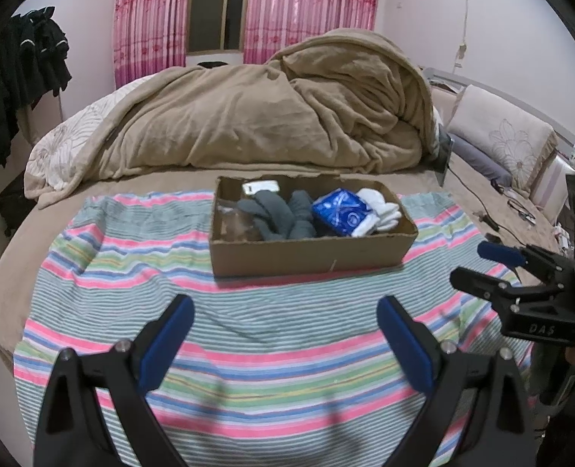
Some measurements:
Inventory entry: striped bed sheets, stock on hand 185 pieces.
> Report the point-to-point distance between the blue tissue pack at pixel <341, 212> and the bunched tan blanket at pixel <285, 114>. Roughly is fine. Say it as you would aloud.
thirty-three centimetres
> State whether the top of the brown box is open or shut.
Open
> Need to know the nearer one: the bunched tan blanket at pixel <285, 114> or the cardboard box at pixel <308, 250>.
the cardboard box
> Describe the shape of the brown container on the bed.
Rectangular box
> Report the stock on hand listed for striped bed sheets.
The stock on hand listed is 185 pieces.
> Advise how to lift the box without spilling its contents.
Keep it level, supported from below
